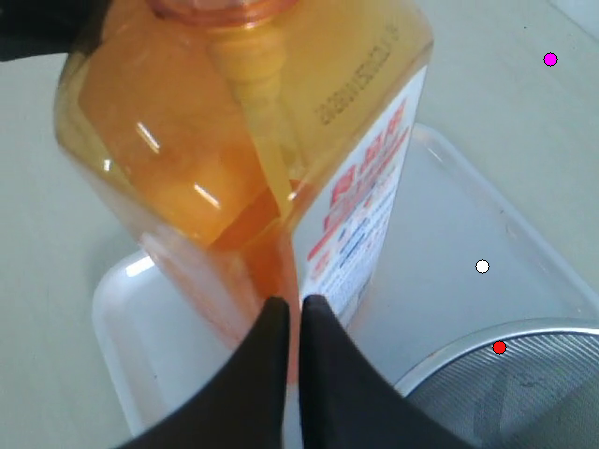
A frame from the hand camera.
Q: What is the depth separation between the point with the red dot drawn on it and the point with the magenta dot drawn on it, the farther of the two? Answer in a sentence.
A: How much farther the point with the magenta dot drawn on it is than the point with the red dot drawn on it from the camera: 19.7 cm.
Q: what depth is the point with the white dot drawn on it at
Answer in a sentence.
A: The point with the white dot drawn on it appears at a camera distance of 29.0 cm.
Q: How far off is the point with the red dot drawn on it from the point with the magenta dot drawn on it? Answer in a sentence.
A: The point with the magenta dot drawn on it and the point with the red dot drawn on it are 29.4 cm apart.
